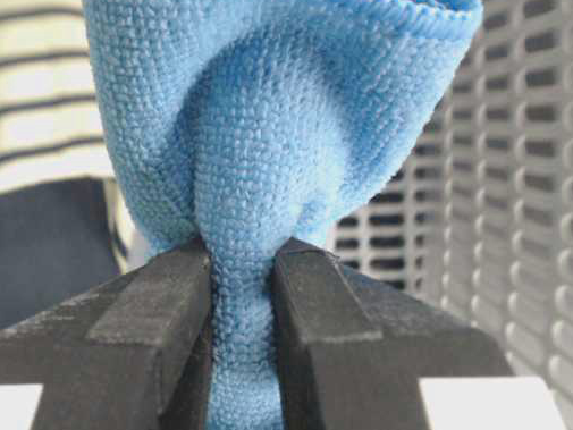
Is the camera more than 630 mm away from the surface at (x=121, y=229)? Write 1 for yes and 0 for no. Answer: 0
Pick the farther one: the surface at (x=67, y=83) or the surface at (x=488, y=219). Tell me briefly. Answer: The surface at (x=488, y=219) is the more distant one.
Distance, the surface at (x=67, y=83) to the surface at (x=495, y=192)? Measure in mm. Tell me briefly. Answer: About 218 mm.
Compute the norm of the vector from the surface at (x=488, y=219) to the surface at (x=121, y=229). Measure in mm. Tell me briefly. Answer: ~192 mm
